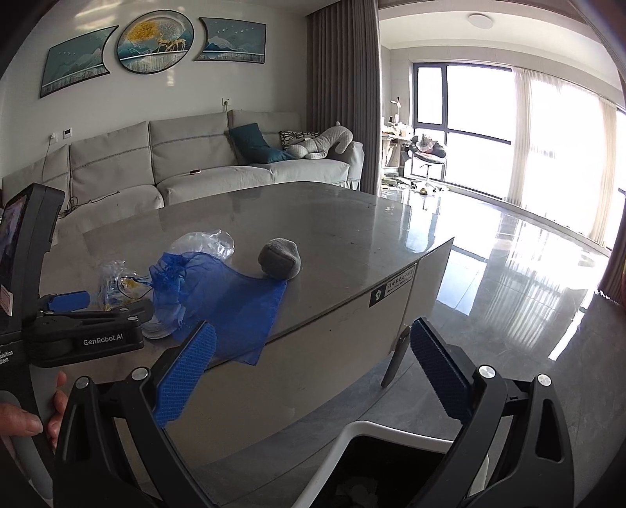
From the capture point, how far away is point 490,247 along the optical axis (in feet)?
4.758

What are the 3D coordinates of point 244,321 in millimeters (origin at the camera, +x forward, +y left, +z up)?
(228, 68, -64)

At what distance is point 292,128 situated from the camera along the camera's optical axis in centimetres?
225.6

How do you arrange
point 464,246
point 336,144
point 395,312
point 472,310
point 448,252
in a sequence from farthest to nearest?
point 336,144 > point 464,246 > point 472,310 > point 448,252 > point 395,312

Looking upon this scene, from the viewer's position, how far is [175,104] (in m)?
1.592

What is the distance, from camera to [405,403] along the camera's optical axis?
51.4 cm

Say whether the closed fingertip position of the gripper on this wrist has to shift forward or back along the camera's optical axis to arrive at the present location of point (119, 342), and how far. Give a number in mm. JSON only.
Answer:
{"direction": "back", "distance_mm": 31}

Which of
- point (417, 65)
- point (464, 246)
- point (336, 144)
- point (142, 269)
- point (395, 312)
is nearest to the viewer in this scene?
point (142, 269)

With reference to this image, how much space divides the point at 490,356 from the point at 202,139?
7.522 ft

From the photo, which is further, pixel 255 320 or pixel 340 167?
pixel 340 167

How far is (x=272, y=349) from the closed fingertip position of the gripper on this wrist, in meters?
0.121

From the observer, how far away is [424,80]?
2.859 m

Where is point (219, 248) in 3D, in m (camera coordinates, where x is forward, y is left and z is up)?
(0.318, 0.130, 0.012)

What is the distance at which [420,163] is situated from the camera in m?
3.325

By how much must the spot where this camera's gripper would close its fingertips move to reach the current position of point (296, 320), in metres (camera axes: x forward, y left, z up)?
(0.111, 0.018, -0.028)

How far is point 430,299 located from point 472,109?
3725mm

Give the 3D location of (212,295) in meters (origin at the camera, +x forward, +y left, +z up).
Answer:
(0.251, 0.112, -0.043)

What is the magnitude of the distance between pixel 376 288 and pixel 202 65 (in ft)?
8.278

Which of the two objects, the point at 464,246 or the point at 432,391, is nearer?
the point at 432,391

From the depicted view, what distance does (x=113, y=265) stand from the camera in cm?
24.5

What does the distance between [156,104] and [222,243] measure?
216.6 cm

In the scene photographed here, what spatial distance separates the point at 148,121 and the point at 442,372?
2.387m

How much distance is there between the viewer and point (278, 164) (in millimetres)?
1651

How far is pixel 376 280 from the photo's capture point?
1.003 ft

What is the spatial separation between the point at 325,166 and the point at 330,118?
92.4cm

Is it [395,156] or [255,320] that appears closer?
[255,320]

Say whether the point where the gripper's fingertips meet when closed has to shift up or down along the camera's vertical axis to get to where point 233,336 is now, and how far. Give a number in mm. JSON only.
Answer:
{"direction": "down", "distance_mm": 39}
